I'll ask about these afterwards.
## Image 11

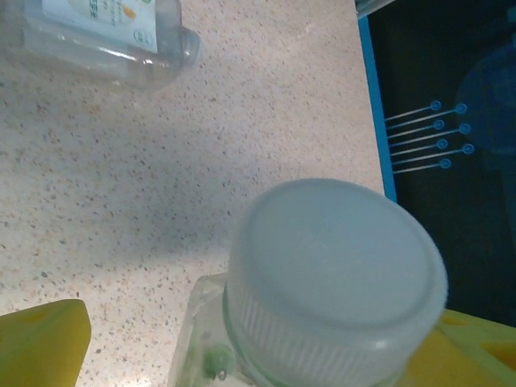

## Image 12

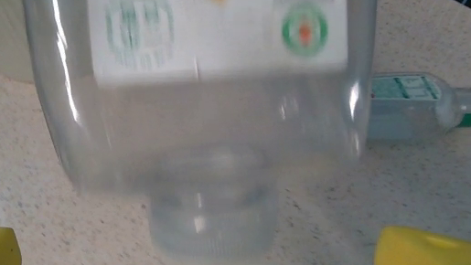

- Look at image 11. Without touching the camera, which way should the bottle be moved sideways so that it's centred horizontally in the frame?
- right
